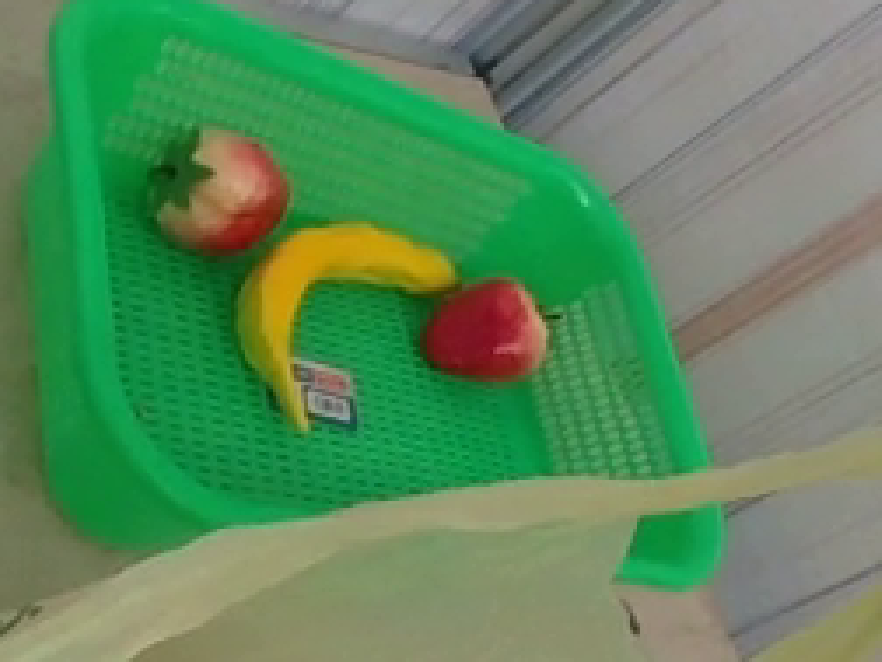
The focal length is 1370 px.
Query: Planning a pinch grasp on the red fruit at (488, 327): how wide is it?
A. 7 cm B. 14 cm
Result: A.
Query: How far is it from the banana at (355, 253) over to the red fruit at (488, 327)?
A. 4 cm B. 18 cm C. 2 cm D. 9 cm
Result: D.
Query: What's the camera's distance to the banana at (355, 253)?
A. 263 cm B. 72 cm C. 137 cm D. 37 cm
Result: B.
